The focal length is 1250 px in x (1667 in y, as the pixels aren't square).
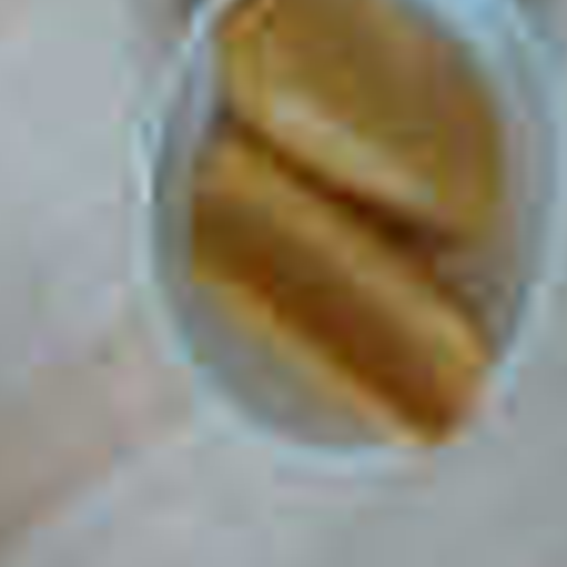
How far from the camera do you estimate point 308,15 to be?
314 mm

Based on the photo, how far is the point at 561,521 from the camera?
0.43 metres

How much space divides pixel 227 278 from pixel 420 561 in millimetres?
141

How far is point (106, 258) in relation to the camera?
378 millimetres

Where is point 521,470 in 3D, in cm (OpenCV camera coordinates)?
(8.0, 4.7, 42.1)

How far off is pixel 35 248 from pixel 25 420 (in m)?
0.05

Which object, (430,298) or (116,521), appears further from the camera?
(116,521)

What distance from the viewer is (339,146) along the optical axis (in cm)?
32.1

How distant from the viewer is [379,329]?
0.33m

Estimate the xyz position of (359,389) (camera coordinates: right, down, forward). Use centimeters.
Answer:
(2.0, 2.1, 33.0)

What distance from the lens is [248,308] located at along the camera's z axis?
0.33 metres

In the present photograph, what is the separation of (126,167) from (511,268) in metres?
0.11

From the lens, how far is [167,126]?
315 millimetres

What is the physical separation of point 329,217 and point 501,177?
0.166ft

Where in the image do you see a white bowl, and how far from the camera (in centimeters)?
(521,167), 33.7 centimeters

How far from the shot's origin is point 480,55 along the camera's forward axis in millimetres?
340
